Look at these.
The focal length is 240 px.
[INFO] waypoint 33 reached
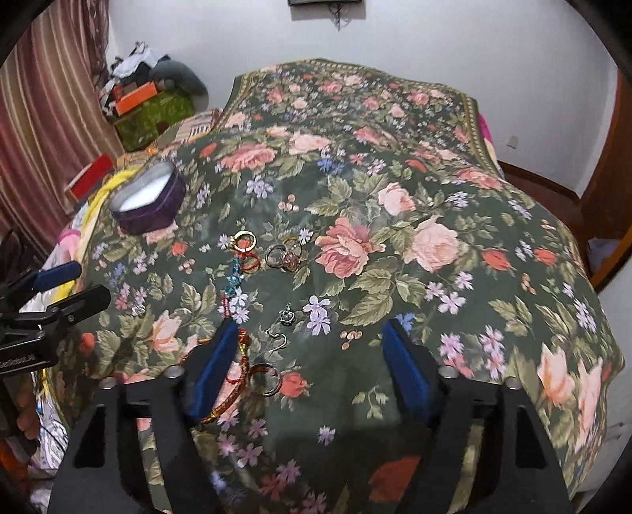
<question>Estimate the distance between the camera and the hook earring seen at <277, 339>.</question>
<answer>roughly 15.6 cm</answer>
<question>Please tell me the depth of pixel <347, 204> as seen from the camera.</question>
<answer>roughly 20.9 cm</answer>
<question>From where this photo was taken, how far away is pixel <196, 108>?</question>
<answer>roughly 143.0 cm</answer>
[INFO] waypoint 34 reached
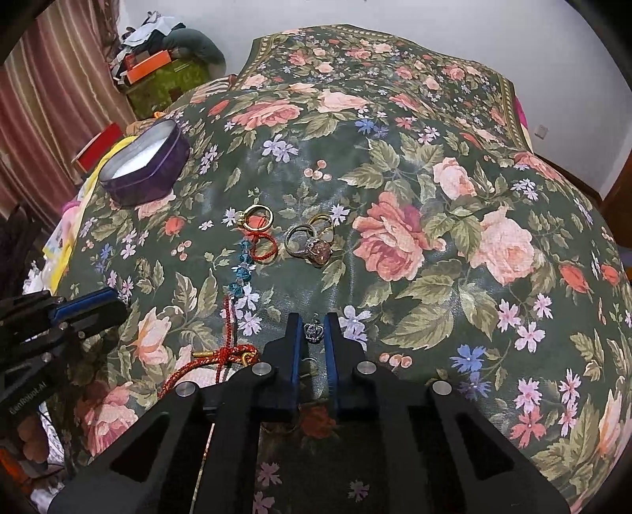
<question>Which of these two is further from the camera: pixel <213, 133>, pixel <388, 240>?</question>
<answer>pixel <213, 133></answer>
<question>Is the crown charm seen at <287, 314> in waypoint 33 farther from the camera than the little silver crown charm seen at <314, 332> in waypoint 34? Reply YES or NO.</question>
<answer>YES</answer>
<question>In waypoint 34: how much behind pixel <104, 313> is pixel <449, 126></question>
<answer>roughly 5.8 cm</answer>
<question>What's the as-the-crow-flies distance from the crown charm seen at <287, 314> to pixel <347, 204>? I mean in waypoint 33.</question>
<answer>roughly 10.9 cm</answer>
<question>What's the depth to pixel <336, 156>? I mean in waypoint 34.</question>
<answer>roughly 16.0 cm</answer>
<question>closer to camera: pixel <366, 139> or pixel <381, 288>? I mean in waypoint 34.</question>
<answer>pixel <381, 288></answer>
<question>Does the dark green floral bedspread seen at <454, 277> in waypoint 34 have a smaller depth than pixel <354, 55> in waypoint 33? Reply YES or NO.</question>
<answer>YES</answer>
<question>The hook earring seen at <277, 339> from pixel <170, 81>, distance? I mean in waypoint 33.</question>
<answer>roughly 173.3 cm</answer>
